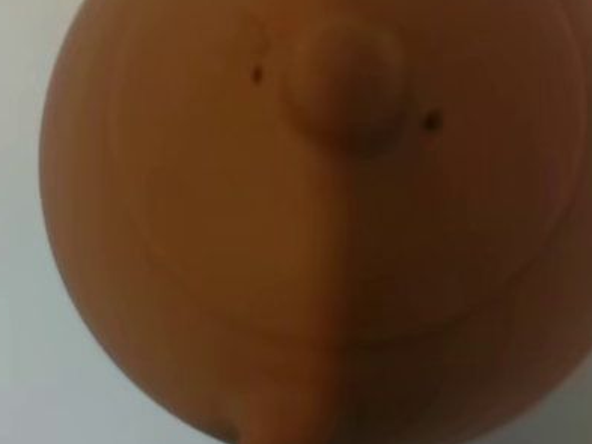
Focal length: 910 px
What's the camera depth reading for the surface at (30, 334)? Answer: Looks like 33.4 cm.
Report the depth value at the surface at (36, 389). Answer: It's about 34.1 cm away.
which one closer to camera, the surface at (26, 6) or the surface at (0, 283)? Answer: The surface at (26, 6), I think.
